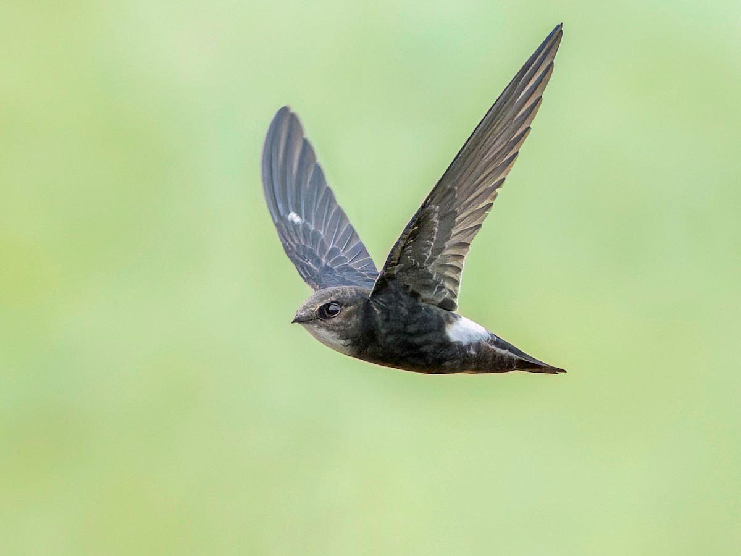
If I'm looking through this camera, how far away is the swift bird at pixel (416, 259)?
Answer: 553mm
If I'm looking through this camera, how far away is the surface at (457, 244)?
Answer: 564mm
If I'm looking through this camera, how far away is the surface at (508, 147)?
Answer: 528mm
